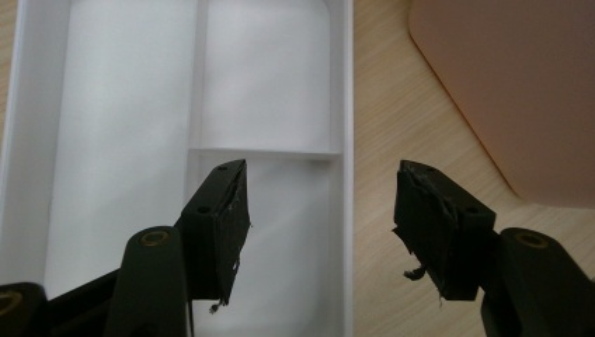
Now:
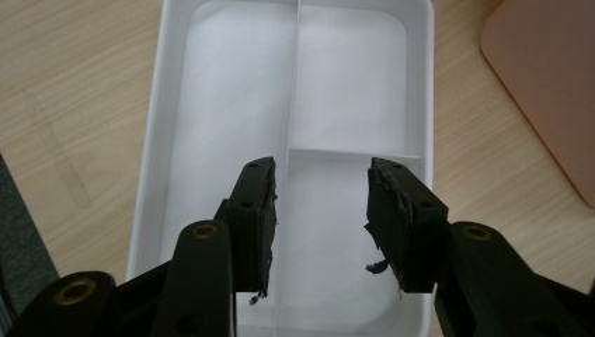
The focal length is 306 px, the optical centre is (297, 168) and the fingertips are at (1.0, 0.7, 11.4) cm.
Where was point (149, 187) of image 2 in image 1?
[16, 199]
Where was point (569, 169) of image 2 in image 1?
[497, 158]
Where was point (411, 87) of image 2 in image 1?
[334, 75]
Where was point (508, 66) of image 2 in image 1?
[436, 50]
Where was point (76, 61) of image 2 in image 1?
out of view
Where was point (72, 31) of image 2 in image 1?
out of view
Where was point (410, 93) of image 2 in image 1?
[333, 81]
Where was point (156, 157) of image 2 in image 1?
[25, 163]
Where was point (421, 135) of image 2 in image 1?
[341, 128]
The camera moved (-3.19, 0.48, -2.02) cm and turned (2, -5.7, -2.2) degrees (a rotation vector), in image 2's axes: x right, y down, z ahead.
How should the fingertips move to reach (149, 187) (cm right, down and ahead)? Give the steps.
Same point in image 1: (16, 199)
Lens distortion: small
Without the rotation = (16, 199) rotated by (-2, 5.7, 2.2) degrees = (66, 197)
Parallax in x = 66 - 149 = -83 px
Pixels from centre = 66 - 297 = -231 px
Depth = (focal length · move right - pixels from centre · move ahead) / parallax = (306 · (-3.19) - (-231) · (-2.02)) / (-83) = (-976.14 - 466.62) / (-83) = -1442.76 / (-83) = 17.4 cm
Right of the camera = (x - centre x) · depth / focal length = (149 - 297) · 17.4 / 306 = -8.4 cm
Down from the camera = (y - centre y) · depth / focal length = (187 - 168) · 17.4 / 306 = 1.1 cm
From the fingertips = (right, down, depth) - fingertips = (-8.4, 1.1, 17.4) - (1.0, 0.7, 11.4) = (-9.4, 0.4, 6.0) cm
Would closing now pinch that exact spot? no
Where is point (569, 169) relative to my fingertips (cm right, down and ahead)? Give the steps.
Same point in image 1: (497, 158)
Lens distortion: small
Without the rotation = (497, 158) rotated by (-2, 5.7, 2.2) degrees = (544, 177)
Parallax in x = 544 - 569 = -25 px
Pixels from centre = 544 - 297 = 247 px
Depth = (focal length · move right - pixels from centre · move ahead) / parallax = (306 · (-3.19) - 247 · (-2.02)) / (-25) = (-976.14 - (-498.94)) / (-25) = -477.2 / (-25) = 19.1 cm
Right of the camera ≈ 17.2 cm
Down from the camera ≈ 0.0 cm
From the fingertips = (right, down, depth) - fingertips = (17.2, 0.0, 19.1) - (1.0, 0.7, 11.4) = (16.2, -0.7, 7.7) cm
Would closing now pinch that exact spot? no
